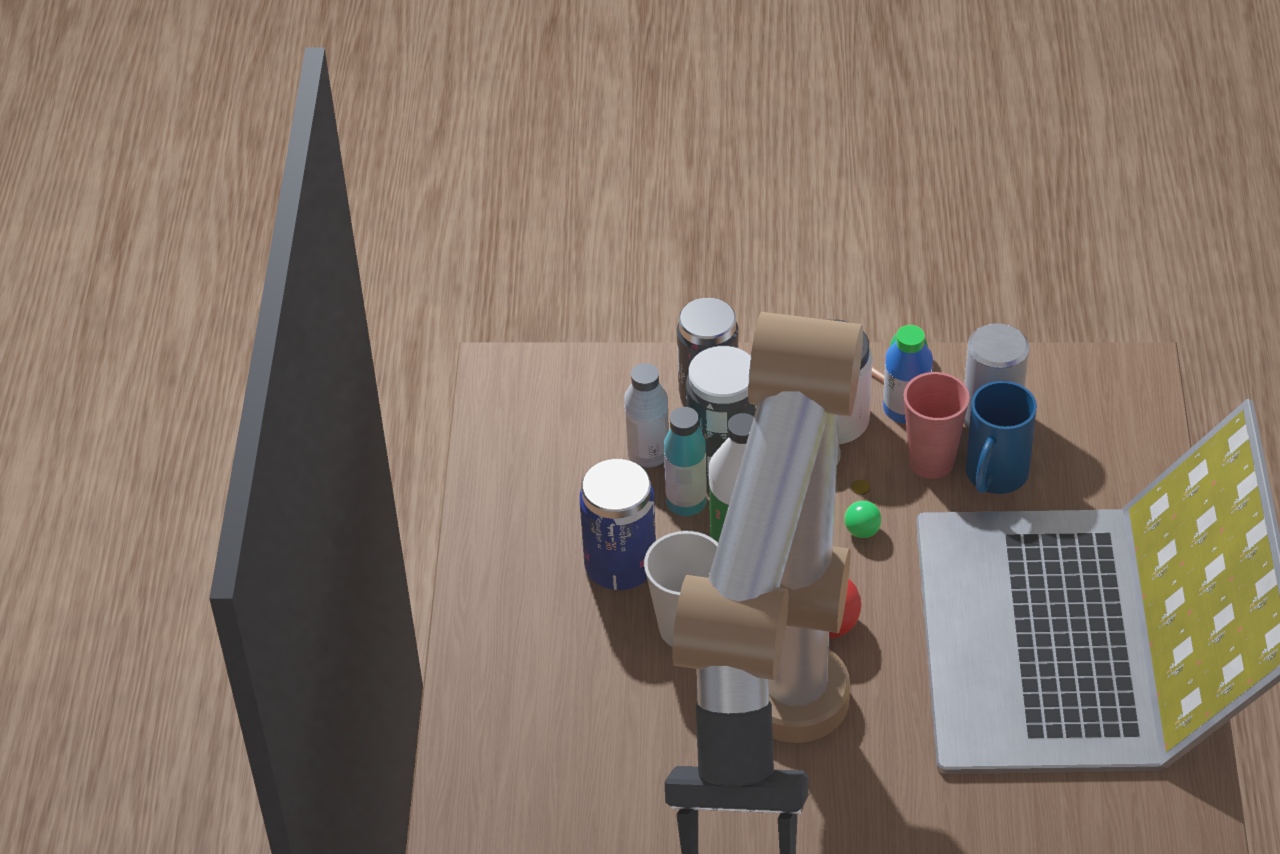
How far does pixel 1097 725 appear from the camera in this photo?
105.70 inches

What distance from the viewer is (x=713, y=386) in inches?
111.53

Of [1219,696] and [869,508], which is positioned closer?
[1219,696]

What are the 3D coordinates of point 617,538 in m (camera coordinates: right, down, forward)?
(-0.023, 0.115, 2.765)

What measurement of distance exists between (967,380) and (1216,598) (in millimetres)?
399

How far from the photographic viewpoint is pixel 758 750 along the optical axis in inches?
94.29

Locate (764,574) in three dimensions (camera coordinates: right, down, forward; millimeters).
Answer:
(110, 130, 2371)

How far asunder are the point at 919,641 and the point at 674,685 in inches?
10.20

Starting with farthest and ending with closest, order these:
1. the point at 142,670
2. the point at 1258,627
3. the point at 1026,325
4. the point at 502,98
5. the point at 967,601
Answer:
the point at 502,98
the point at 1026,325
the point at 142,670
the point at 967,601
the point at 1258,627

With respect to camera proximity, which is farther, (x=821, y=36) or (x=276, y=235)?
(x=821, y=36)

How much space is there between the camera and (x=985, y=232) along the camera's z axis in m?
4.147

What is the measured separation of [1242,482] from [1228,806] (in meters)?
0.325

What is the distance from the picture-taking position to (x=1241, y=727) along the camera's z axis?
3.514 meters

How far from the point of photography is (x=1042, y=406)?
2991 millimetres

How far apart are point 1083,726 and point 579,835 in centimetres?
51.6

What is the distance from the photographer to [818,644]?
8.601 ft

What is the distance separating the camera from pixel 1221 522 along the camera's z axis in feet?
8.878
